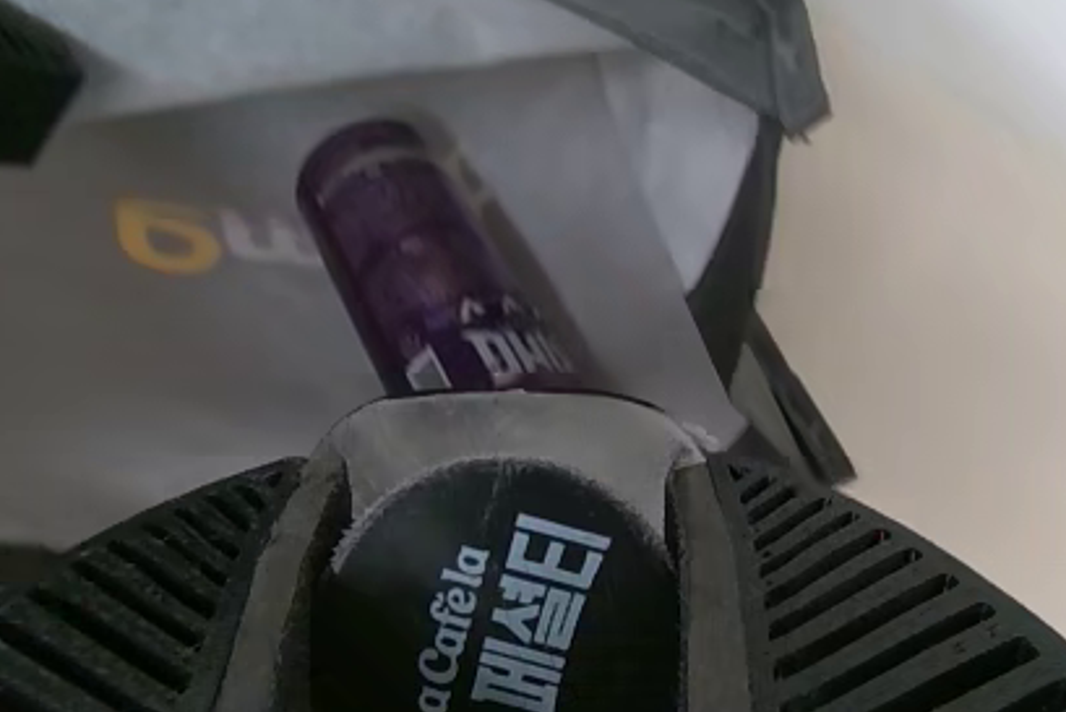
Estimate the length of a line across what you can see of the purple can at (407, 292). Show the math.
Actual span ≈ 5.2 cm
Opposite edges: (357, 326), (485, 241)
Span in pixels = √((485 - 357)² + (326 - 241)²) = 154 px
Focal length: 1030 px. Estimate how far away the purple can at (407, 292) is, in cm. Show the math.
Depth = focal length · actual span / span in pixels = 1030 · 5.2 / 154 = 34.8 cm
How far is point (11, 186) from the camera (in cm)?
37.7
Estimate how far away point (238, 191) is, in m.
0.385
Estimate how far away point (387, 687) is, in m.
0.099
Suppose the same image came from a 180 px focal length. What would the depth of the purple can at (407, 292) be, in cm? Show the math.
Depth = focal length · actual span / span in pixels = 180 · 5.2 / 154 = 6.1 cm
